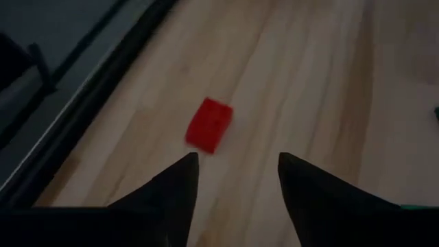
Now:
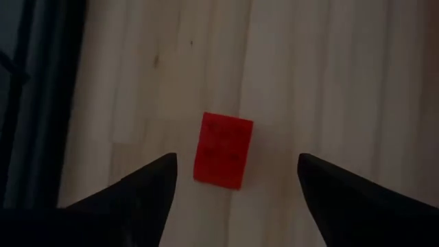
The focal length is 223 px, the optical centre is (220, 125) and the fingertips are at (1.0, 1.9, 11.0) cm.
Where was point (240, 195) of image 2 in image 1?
[213, 158]
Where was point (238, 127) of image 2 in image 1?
[224, 110]
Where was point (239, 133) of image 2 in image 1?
[224, 114]
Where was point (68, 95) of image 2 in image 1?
[123, 73]
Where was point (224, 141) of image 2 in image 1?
[213, 117]
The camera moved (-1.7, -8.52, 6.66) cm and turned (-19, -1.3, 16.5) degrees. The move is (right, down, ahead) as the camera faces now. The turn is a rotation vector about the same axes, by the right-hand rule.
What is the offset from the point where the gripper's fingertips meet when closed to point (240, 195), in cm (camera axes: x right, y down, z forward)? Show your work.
Same point in image 1: (213, 158)
Lens distortion: small
Corrected for the turn = (213, 158) rotated by (19, 1.3, -16.5) degrees = (217, 84)
Disparity in y = 84 - 195 = -111 px
Pixels from centre = 84 - 125 = -41 px
Depth = (focal length * move down - pixels from centre * move ahead) / disparity = (223 * (-8.52) - (-41) * 6.66) / (-111) = (-1899.96 - (-273.06)) / (-111) = -1626.9 / (-111) = 14.7 cm
Right of the camera = (x - centre x) * depth / focal length = (240 - 220) * 14.7 / 223 = 1.3 cm
Down from the camera = (y - centre y) * depth / focal length = (195 - 125) * 14.7 / 223 = 4.6 cm
Offset = (right, down, depth) - fingertips = (1.3, 4.6, 14.7) - (1.0, 1.9, 11.0) = (0.3, 2.7, 3.7) cm
Is that point where the fingertips would close? no
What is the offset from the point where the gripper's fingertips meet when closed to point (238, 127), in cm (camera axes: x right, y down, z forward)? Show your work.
Same point in image 1: (224, 110)
Lens distortion: small
Corrected for the turn = (224, 110) rotated by (19, 1.3, -16.5) degrees = (214, 31)
Disparity in y = 31 - 127 = -96 px
Pixels from centre = 31 - 125 = -94 px
Depth = (focal length * move down - pixels from centre * move ahead) / disparity = (223 * (-8.52) - (-94) * 6.66) / (-96) = (-1899.96 - (-626.04)) / (-96) = -1273.92 / (-96) = 13.3 cm
Right of the camera = (x - centre x) * depth / focal length = (238 - 220) * 13.3 / 223 = 1.1 cm
Down from the camera = (y - centre y) * depth / focal length = (127 - 125) * 13.3 / 223 = 0.1 cm
Offset = (right, down, depth) - fingertips = (1.1, 0.1, 13.3) - (1.0, 1.9, 11.0) = (0.1, -1.8, 2.3) cm
Is that point where the fingertips would close? no
